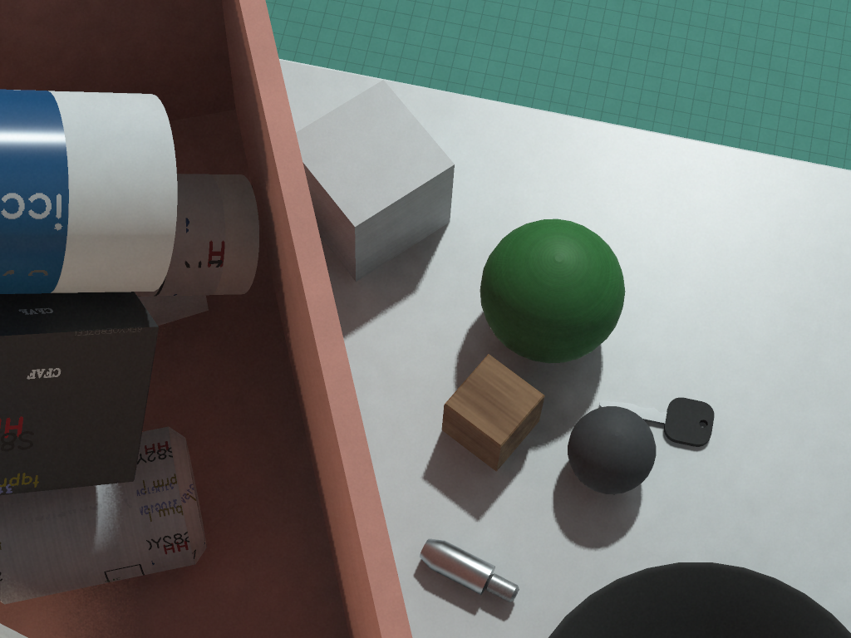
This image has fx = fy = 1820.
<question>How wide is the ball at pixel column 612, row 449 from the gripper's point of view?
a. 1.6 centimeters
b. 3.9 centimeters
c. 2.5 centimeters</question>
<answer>b. 3.9 centimeters</answer>
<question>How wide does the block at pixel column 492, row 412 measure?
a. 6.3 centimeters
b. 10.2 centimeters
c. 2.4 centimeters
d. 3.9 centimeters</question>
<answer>d. 3.9 centimeters</answer>
